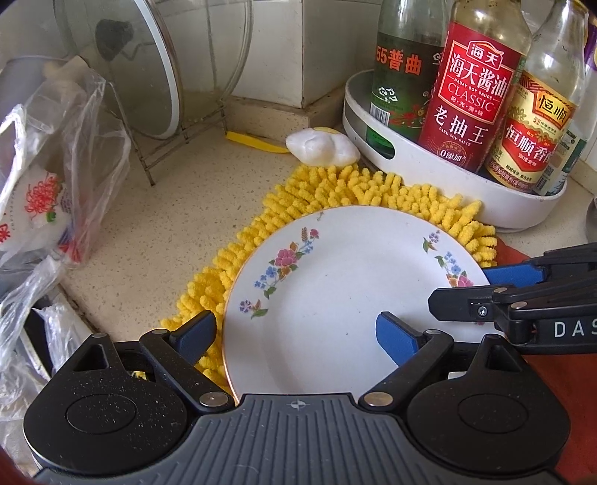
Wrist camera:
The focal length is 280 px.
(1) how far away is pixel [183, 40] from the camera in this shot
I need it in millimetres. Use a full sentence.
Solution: Pixel [183, 40] lies at roughly 185 millimetres from the camera.
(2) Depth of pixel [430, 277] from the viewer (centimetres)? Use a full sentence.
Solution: Relative to the camera, pixel [430, 277] sits at a depth of 17.1 centimetres.
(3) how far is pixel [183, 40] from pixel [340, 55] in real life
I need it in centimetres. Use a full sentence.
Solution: From pixel [340, 55] to pixel [183, 40] it is 18.5 centimetres.
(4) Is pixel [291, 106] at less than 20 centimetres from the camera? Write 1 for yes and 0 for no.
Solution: 0
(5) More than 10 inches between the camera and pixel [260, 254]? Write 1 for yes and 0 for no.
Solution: 0
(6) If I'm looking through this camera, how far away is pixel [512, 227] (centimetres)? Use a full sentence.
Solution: The z-distance from the camera to pixel [512, 227] is 20.6 centimetres.
